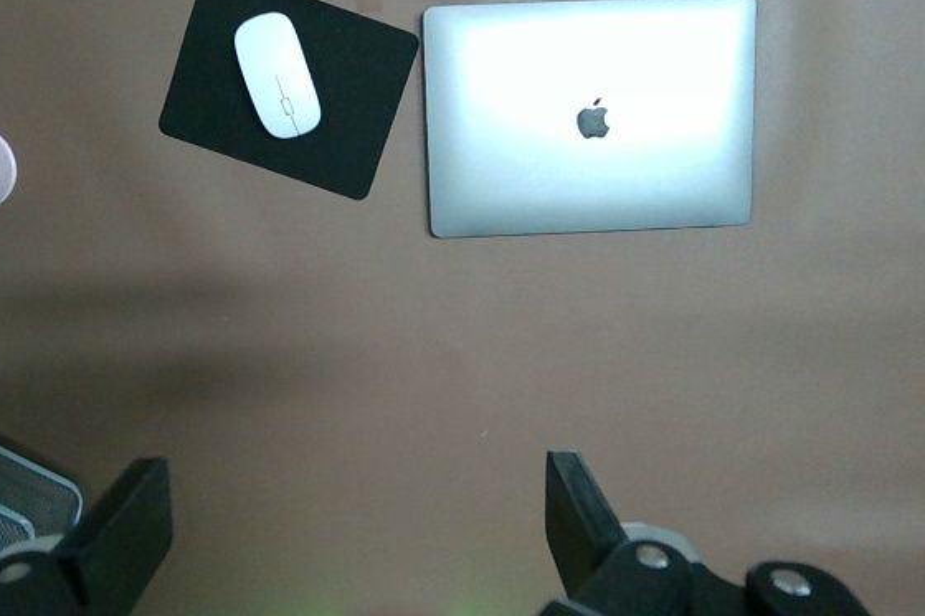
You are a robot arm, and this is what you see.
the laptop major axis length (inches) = 11.9
